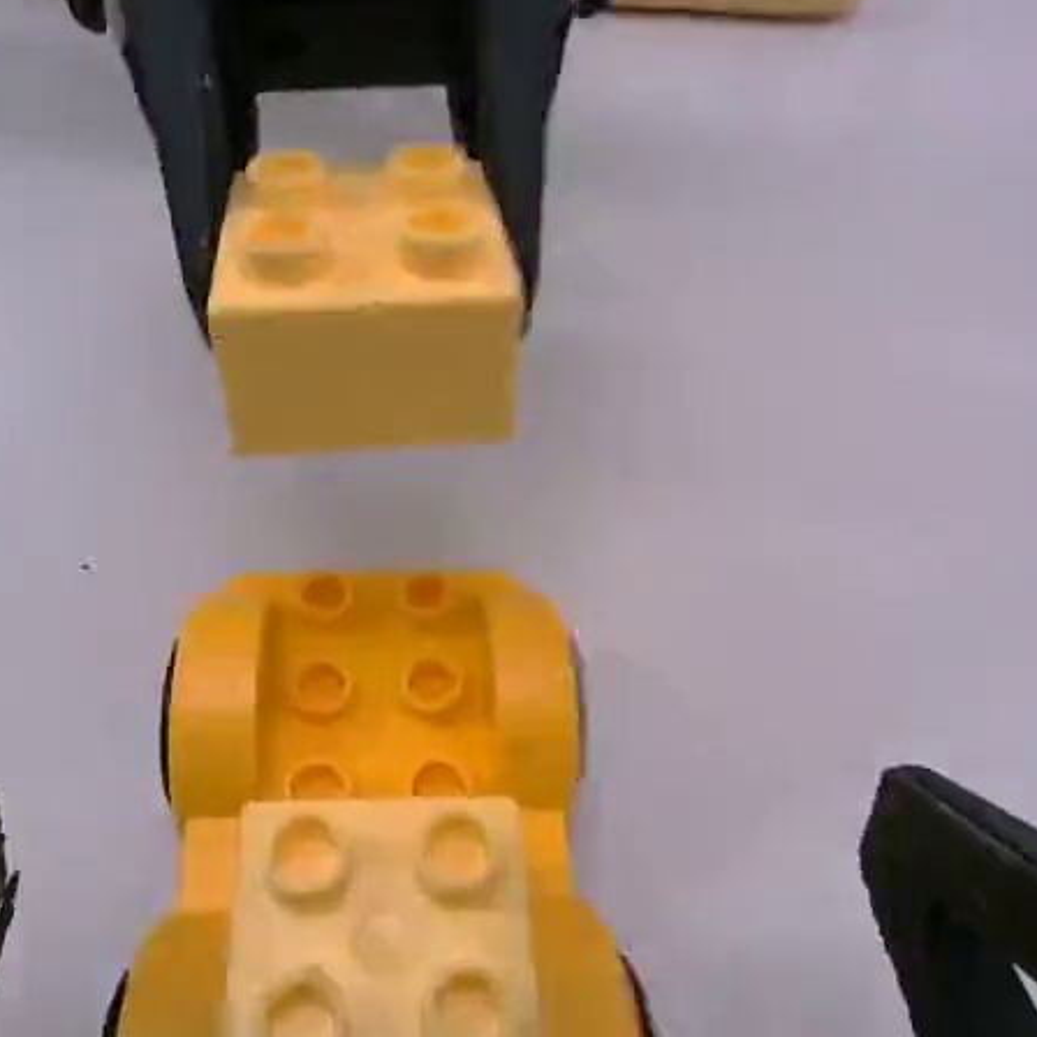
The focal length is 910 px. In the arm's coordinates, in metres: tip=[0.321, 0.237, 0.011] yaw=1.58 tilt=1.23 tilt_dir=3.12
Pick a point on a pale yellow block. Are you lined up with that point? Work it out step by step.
Pale yellow block: pixel (380, 913)
Spot straight below the gripper: (434, 862)
Error right in the image ≈ -0.006 m
Error up in the image ≈ -0.005 m
Image right, in the arm's axes = (cos(yaw), sin(yaw)) = (cos(1.58), sin(1.58)) = (-0.009, 1.000)
Image up, in the arm's axes = (-sin(yaw), cos(yaw)) = (-1.000, -0.009)
Move = error right × image right + error up × image up = -0.006 × (-0.009, 1.000) + (-0.005) × (-1.000, -0.009) = (0.005, -0.006) m
Goal = tip + move = (0.321, 0.237) + (0.005, -0.006) = (0.326, 0.231) m
Distance to move = √(0.005² + (-0.006)²) = 0.008 m
Lined up (within 0.02 m)? 0.008 < 0.02, so yes
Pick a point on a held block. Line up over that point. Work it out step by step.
Held block: pixel (366, 369)
Spot straight below the gripper: (434, 862)
Error right in the image ≈ -0.010 m
Error up in the image ≈ 0.036 m
Image right, in the arm's axes = (cos(yaw), sin(yaw)) = (cos(1.58), sin(1.58)) = (-0.009, 1.000)
Image up, in the arm's axes = (-sin(yaw), cos(yaw)) = (-1.000, -0.009)
Move = error right × image right + error up × image up = -0.010 × (-0.009, 1.000) + 0.036 × (-1.000, -0.009) = (-0.036, -0.010) m
Goal = tip + move = (0.321, 0.237) + (-0.036, -0.010) = (0.285, 0.227) m
Distance to move = √((-0.036)² + (-0.010)²) = 0.037 m
Lined up before the move (within 0.02 m)? 0.037 ≥ 0.02, so no
